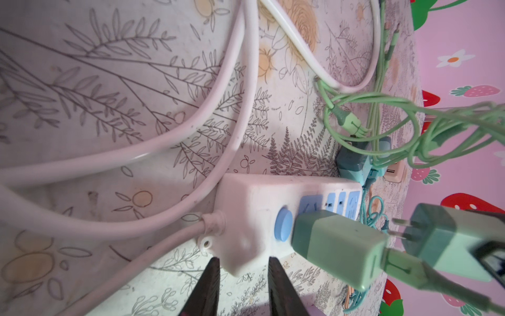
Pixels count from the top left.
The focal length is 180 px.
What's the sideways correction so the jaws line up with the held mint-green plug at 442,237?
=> 11.9 cm right
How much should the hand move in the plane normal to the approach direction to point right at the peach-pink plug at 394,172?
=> 28.7 cm right, 7.9 cm down
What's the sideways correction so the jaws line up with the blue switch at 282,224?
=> 2.2 cm right
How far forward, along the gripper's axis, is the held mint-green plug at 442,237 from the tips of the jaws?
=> 1.4 cm
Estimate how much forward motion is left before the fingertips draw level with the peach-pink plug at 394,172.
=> 23.4 cm
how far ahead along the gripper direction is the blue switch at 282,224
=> 1.7 cm
